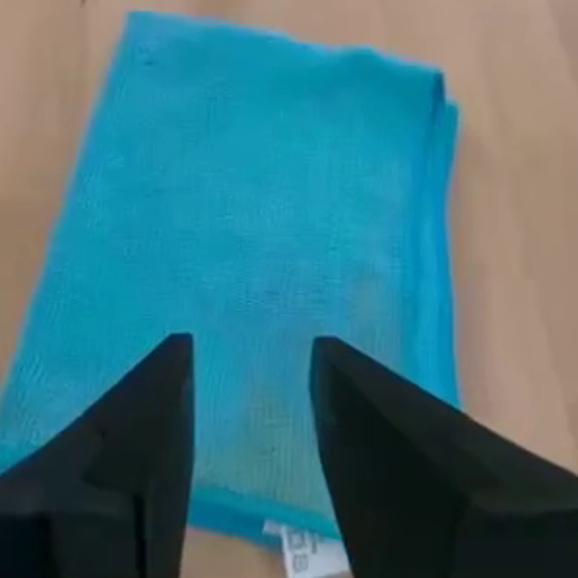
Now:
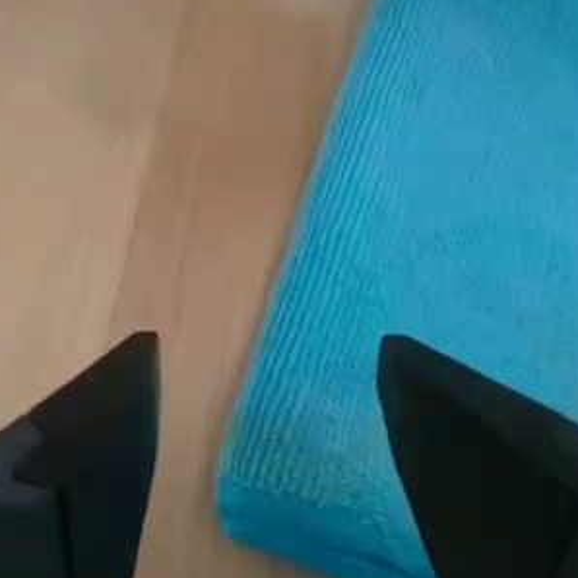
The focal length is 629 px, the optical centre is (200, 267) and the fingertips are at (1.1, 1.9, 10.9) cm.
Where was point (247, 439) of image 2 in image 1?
[6, 415]
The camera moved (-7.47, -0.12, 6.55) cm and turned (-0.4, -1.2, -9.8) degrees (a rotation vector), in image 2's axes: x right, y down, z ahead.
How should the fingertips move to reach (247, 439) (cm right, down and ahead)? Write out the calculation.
Match in image 1: (6, 415)
Lens distortion: small
Without the rotation = (6, 415) rotated by (0.4, 1.2, 9.8) degrees = (-1, 376)
Disparity in x = -1 - 247 = -248 px
Pixels from centre = -1 - 200 = -201 px
Depth = (focal length × move right - pixels from centre × move ahead) / disparity = (629 × (-7.47) - (-201) × 6.55) / (-248) = (-4698.63 - (-1316.55)) / (-248) = -3382.08 / (-248) = 13.6 cm
Right of the camera = (x - centre x) × depth / focal length = (247 - 200) × 13.6 / 629 = 1.0 cm
Down from the camera = (y - centre y) × depth / focal length = (439 - 267) × 13.6 / 629 = 3.7 cm
From the fingertips = (right, down, depth) - fingertips = (1.0, 3.7, 13.6) - (1.1, 1.9, 10.9) = (-0.1, 1.8, 2.7) cm
Would closing now pinch that exact spot? no
